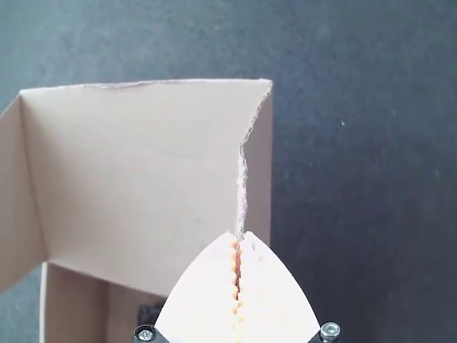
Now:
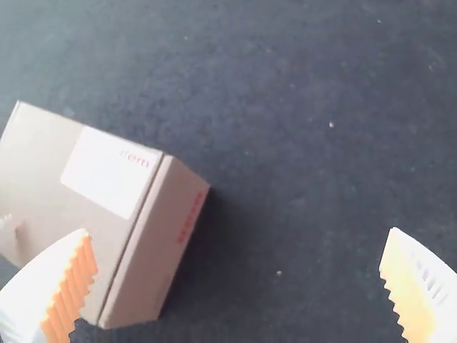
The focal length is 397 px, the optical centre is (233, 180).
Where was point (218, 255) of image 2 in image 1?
out of view
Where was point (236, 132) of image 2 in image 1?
[386, 270]
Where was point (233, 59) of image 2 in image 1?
[397, 173]
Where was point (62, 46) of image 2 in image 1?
[164, 71]
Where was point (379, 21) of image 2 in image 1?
out of view
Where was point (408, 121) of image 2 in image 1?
out of view
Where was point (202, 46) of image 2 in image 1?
[362, 141]
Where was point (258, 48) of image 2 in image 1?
[426, 166]
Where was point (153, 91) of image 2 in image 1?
[294, 188]
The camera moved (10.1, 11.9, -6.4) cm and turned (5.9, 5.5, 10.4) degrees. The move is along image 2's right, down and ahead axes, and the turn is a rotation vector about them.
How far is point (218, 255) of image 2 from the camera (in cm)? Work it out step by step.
In image 1: out of view, so can't triangulate
Depth by eye ~ 31.7 cm
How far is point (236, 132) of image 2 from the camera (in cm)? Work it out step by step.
In image 1: (386, 270)
Lens distortion: too large to triangulate
Depth by eye ~ 34.1 cm
